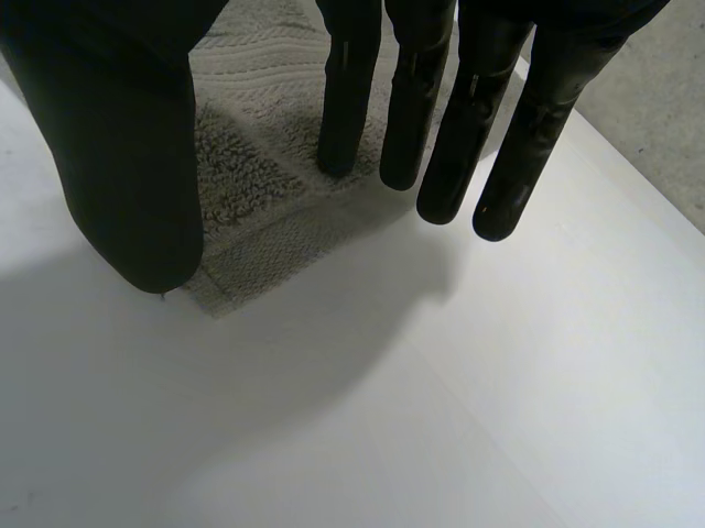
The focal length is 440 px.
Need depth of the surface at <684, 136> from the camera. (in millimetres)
Its depth is about 507 millimetres.

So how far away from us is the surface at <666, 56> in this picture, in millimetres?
491 millimetres from the camera.

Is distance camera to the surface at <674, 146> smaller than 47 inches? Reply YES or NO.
YES

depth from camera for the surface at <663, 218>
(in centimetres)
I'd say 44.8 centimetres.

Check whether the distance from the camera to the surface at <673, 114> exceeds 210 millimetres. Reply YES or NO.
YES

